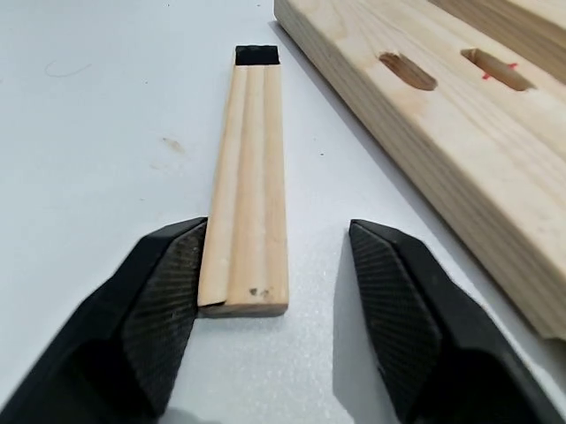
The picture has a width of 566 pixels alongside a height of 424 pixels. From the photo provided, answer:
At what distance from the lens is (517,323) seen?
8.3 cm

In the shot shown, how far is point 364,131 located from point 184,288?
11.4 centimetres

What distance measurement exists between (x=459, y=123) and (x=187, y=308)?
0.389ft

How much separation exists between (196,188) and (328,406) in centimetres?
9.3

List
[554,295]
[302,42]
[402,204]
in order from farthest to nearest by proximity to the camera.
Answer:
1. [302,42]
2. [402,204]
3. [554,295]

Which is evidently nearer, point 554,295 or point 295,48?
point 554,295

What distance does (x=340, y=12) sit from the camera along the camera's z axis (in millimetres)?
162

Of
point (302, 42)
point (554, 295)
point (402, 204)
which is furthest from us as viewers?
point (302, 42)

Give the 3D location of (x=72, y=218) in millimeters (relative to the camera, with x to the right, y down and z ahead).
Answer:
(-84, 0, 108)

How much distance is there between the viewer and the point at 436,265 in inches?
2.49

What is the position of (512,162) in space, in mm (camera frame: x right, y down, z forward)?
(78, -19, 91)

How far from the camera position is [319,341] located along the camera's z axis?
8.4 centimetres

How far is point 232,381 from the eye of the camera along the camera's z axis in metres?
0.078

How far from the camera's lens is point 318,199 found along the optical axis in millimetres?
114

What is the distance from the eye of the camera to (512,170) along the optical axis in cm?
8.9

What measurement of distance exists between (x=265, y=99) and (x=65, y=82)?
12.8 centimetres

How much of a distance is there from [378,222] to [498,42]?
14.2 centimetres

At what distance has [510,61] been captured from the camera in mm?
138

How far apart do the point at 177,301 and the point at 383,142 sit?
0.109 metres

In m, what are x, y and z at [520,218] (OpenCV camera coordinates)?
(0.069, 0.000, 0.077)

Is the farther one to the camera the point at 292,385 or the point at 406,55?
the point at 406,55

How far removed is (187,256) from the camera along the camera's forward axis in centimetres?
7.7
